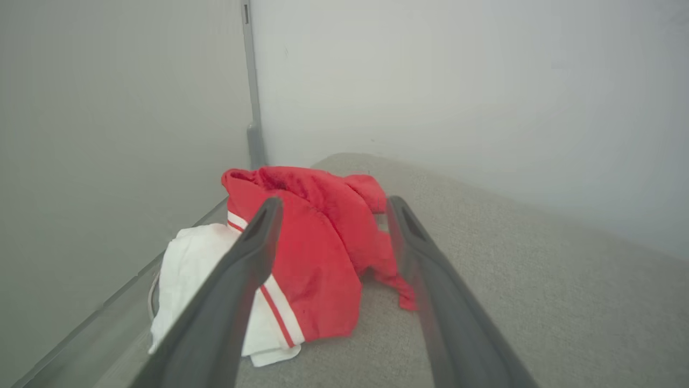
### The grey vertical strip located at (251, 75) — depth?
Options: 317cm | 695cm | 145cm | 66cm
66cm

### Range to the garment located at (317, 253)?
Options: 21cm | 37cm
21cm

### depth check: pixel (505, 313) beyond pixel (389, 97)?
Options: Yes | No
No

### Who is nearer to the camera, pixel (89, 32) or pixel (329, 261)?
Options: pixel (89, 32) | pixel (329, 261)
pixel (329, 261)

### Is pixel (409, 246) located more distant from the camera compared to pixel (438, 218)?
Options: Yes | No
No

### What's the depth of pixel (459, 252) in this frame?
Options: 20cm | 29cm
29cm

